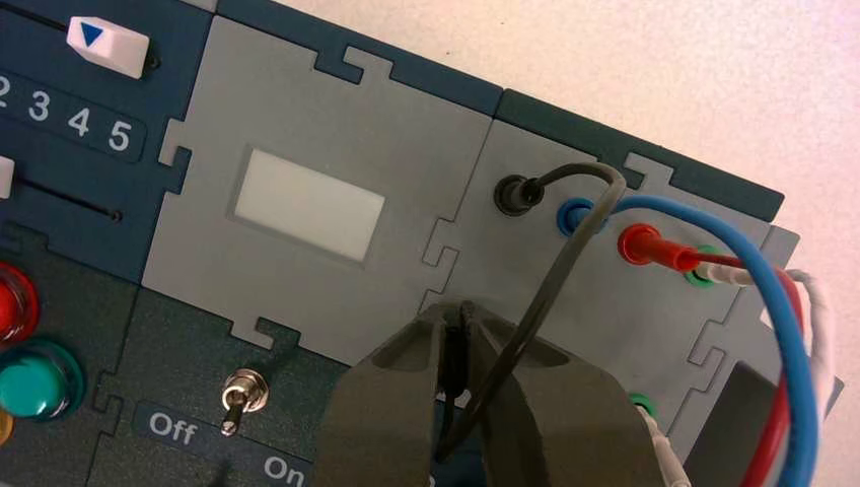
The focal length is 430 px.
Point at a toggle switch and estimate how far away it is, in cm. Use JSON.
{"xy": [243, 397], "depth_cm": 14.8}
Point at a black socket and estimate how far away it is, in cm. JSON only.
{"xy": [515, 194], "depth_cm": 14.0}
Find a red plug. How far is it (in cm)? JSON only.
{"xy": [644, 245], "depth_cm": 13.7}
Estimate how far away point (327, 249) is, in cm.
14.8
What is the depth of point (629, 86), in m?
0.221
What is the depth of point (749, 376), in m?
0.150
